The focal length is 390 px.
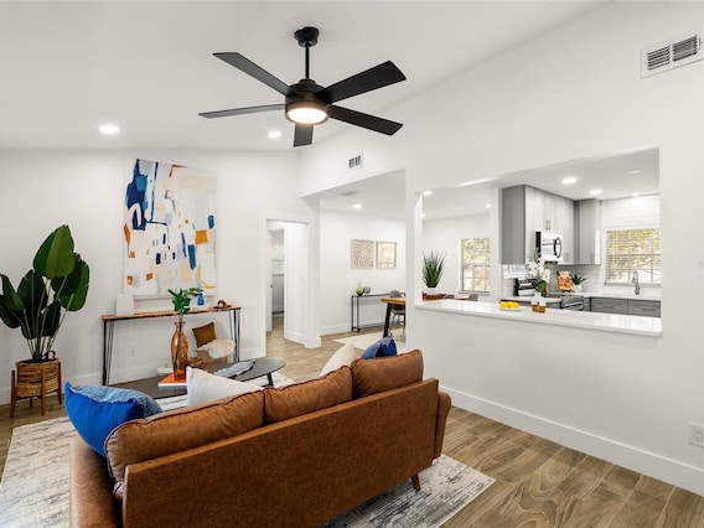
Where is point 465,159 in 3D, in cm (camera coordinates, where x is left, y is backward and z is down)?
(-103, -361, -96)

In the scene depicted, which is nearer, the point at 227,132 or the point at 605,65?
the point at 605,65

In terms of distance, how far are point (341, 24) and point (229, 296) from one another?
3.70m

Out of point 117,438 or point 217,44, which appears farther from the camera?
point 217,44

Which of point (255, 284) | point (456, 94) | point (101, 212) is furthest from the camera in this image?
point (255, 284)

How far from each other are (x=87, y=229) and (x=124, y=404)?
361 cm

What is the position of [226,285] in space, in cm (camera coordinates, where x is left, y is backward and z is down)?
(169, -524, 29)

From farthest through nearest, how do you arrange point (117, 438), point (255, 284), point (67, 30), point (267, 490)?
1. point (255, 284)
2. point (67, 30)
3. point (267, 490)
4. point (117, 438)

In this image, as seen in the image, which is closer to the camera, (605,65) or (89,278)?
(605,65)

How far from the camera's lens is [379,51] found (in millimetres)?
3010

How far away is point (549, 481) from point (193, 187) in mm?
4710

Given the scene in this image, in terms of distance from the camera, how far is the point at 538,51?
10.1 ft

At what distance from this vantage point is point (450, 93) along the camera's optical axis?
3725 mm

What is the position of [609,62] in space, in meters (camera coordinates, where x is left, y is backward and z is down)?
(-1.76, -2.72, -1.38)

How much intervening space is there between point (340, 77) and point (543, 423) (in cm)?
326

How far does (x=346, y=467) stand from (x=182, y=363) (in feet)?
6.37

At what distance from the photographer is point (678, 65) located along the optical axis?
2426mm

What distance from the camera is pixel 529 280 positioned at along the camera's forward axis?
5923 millimetres

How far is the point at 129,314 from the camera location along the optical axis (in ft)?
14.3

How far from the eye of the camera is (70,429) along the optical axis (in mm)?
3223

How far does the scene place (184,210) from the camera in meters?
4.87

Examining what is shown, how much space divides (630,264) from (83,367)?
7699mm

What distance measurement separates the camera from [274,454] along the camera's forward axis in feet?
5.27
